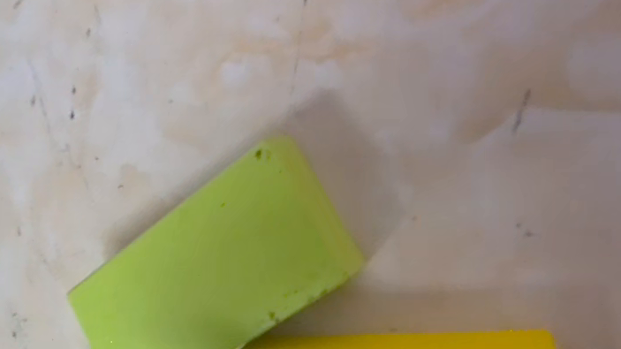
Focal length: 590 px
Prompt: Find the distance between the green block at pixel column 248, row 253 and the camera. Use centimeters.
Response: 11.9 cm

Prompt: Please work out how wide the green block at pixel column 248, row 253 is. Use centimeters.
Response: 3.0 cm

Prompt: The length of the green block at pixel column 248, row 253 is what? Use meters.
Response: 0.061 m

